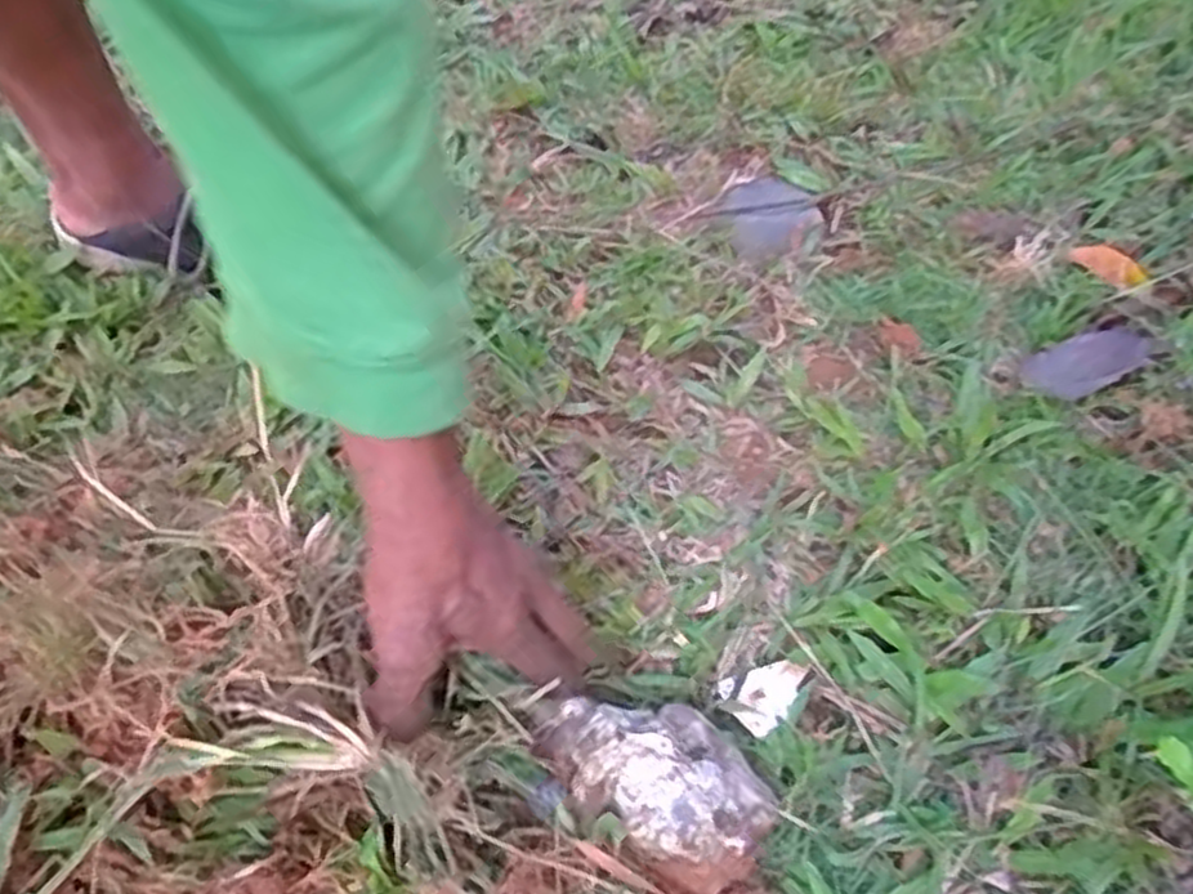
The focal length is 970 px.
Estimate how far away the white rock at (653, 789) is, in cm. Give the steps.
Opposite edges: (559, 699), (751, 855)
Real size ~ 11.8 cm
Size in pixels = sqrt((751 - 559)**2 + (855 - 699)**2) = 247 px
Distance from the camera = focal length * real size / size in pixels = 970 * 11.8 / 247 = 46.3 cm
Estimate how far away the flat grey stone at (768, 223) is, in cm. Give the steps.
Opposite edges: (733, 245), (811, 194)
Real size ~ 6.6 cm
Size in pixels = sqrt((811 - 733)**2 + (245 - 194)**2) = 93 px
Distance from the camera = focal length * real size / size in pixels = 970 * 6.6 / 93 = 68.8 cm
